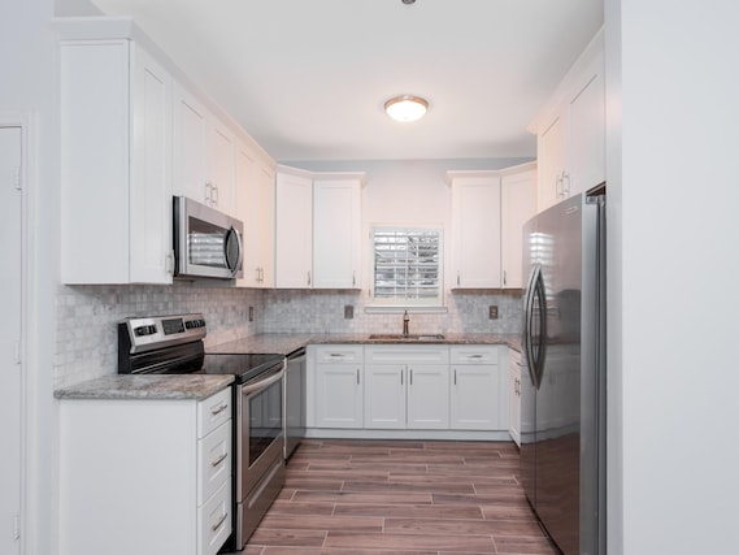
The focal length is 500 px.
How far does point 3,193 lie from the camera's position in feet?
6.50

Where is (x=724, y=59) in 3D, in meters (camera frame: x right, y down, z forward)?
(1.35, -0.83, 1.94)

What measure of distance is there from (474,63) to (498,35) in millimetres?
303

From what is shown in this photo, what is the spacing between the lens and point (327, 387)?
14.2 ft

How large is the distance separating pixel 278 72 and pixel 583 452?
2.62m

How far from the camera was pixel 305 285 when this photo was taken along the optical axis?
457 centimetres

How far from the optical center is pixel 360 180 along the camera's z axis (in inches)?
185

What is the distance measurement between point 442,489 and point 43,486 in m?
2.29

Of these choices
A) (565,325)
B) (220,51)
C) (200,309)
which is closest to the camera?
(565,325)

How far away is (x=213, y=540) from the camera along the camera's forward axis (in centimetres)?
218

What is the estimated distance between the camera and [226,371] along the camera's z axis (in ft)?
8.43

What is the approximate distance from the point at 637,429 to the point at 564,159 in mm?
1553

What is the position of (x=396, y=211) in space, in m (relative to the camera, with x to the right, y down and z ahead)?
(0.27, -0.66, 4.98)

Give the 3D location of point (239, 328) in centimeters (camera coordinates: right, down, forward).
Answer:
(-114, 45, 432)

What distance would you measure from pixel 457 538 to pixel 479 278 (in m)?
2.45

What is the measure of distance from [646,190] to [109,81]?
7.23 feet

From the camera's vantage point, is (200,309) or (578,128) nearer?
(578,128)

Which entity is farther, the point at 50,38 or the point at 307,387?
the point at 307,387

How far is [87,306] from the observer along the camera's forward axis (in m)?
2.22

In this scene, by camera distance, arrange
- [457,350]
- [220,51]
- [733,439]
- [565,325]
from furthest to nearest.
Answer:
[457,350], [220,51], [565,325], [733,439]

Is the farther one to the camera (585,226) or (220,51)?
(220,51)

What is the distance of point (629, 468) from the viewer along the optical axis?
6.34ft

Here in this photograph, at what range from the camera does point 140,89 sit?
2128 mm
